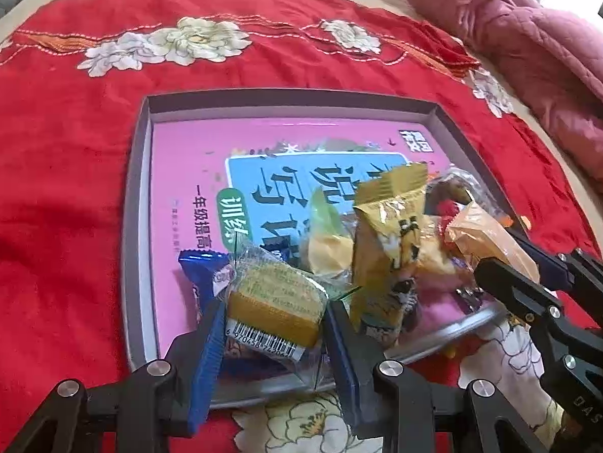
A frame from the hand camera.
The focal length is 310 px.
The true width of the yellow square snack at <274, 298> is 0.03 m.
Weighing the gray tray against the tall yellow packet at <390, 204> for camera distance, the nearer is the tall yellow packet.
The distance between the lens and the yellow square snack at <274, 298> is 0.12 m.
